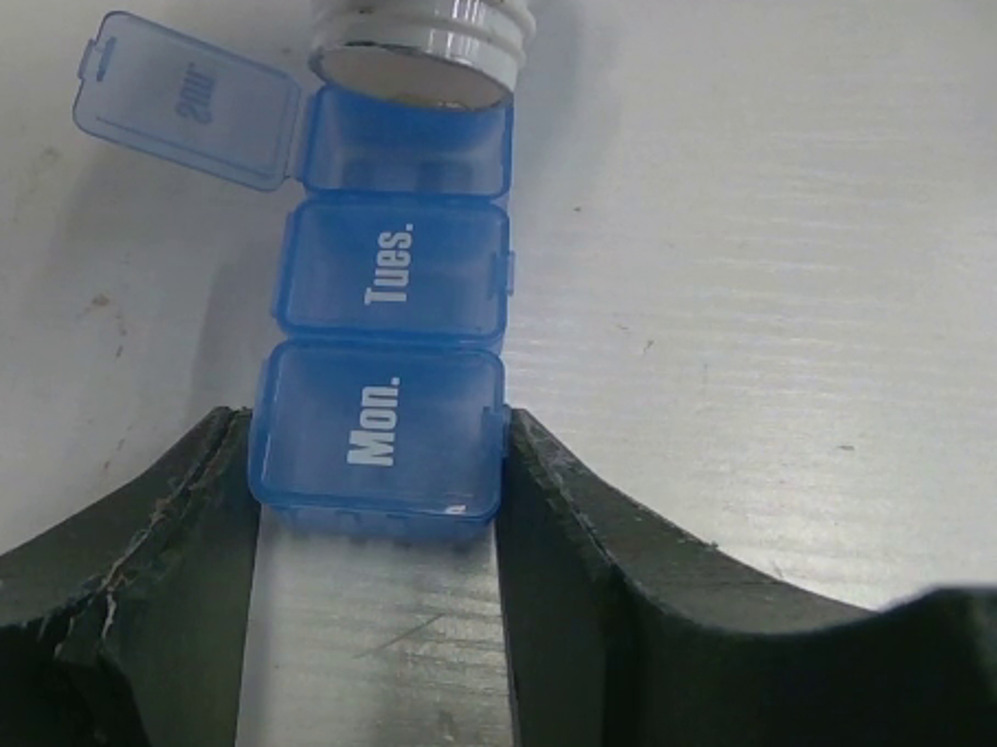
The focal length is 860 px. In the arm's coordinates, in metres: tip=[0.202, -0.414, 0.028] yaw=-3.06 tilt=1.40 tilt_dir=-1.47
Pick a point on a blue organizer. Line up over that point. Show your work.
Blue organizer: at (381, 405)
Going straight down, the gripper lands at: (379, 431)
Offset right in the picture ≈ 0.002 m
Offset up in the picture ≈ -0.002 m
Picture right, in the arm's axes = (cos(yaw), sin(yaw)) = (cos(-3.06), sin(-3.06)) = (-0.997, -0.082)
Picture up, in the arm's axes = (-sin(yaw), cos(yaw)) = (0.082, -0.997)
Move = offset right × picture right + offset up × picture up = 0.002 × (-0.997, -0.082) + (-0.002) × (0.082, -0.997) = (-0.002, 0.002) m
New position = tip + move = (0.202, -0.414) + (-0.002, 0.002) = (0.200, -0.412) m
Distance to move = √((-0.002)² + 0.002²) = 0.003 m
Lined up before moving (within 0.02 m)? 0.003 < 0.02, so yes
